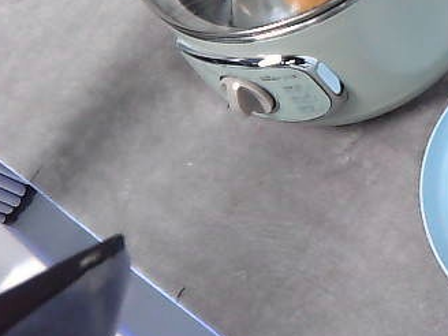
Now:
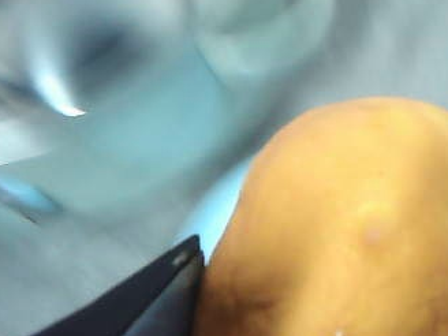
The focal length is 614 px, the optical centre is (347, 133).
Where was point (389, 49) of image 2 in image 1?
out of view
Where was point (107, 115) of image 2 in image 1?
[372, 2]
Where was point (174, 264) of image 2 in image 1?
on the gripper
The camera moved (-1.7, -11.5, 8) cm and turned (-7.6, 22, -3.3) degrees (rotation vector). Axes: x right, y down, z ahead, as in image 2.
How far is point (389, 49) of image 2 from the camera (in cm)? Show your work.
Same point in image 1: out of view, so can't triangulate
Depth ~ 38.1 cm
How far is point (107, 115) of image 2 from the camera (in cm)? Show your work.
Same point in image 1: (372, 2)
Lens distortion: small
With the camera's turn undone = (372, 2) rotated by (7.6, -22, 3.3) degrees = (135, -103)
Shift in y = -103 - 115 = -218 px
Pixels from centre = -103 - 133 = -236 px
Depth = (focal length * move down - pixels from centre * move ahead) / shift = (614 * (-11.5) - (-236) * 8) / (-218) = (-7061 - (-1888)) / (-218) = -5173 / (-218) = 23.7 cm
